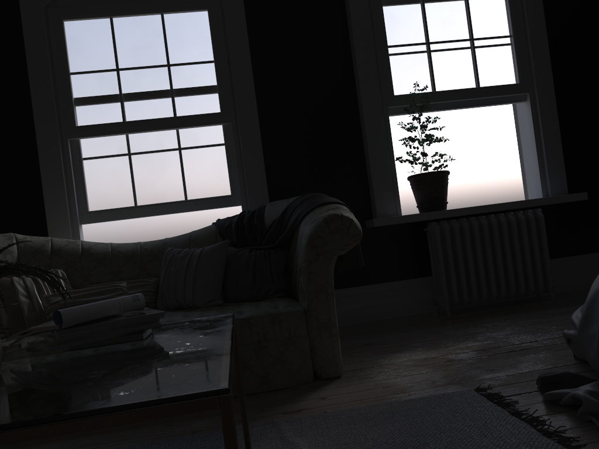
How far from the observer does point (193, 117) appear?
4.46 metres

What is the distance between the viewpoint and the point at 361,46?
182 inches

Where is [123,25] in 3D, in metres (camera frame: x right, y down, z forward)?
(-1.51, -1.79, 4.44)

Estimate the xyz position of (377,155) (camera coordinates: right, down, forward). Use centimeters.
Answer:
(70, -71, 462)

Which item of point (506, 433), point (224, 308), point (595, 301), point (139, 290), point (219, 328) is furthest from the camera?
point (139, 290)

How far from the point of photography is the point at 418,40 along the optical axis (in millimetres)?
4746

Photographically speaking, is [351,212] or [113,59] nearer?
[351,212]

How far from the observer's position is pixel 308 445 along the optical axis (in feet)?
6.70

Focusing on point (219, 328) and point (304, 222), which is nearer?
point (219, 328)

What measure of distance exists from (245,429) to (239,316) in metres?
1.02

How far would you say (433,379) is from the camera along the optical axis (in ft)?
8.97

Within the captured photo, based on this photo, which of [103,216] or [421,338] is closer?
[421,338]

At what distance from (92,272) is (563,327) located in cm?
331

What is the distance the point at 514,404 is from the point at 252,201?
2.81 meters

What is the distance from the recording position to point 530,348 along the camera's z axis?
309cm

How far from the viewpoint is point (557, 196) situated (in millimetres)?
4640

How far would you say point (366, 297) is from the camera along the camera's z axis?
4693 millimetres

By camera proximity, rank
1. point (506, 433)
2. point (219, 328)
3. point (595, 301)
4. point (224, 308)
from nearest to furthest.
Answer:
1. point (219, 328)
2. point (506, 433)
3. point (595, 301)
4. point (224, 308)

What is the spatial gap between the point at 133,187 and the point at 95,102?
2.56ft

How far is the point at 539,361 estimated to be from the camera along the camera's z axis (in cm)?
279

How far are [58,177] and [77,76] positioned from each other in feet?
2.87

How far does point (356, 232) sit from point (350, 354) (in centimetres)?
98

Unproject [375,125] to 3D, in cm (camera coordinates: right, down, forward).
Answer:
(67, -97, 462)
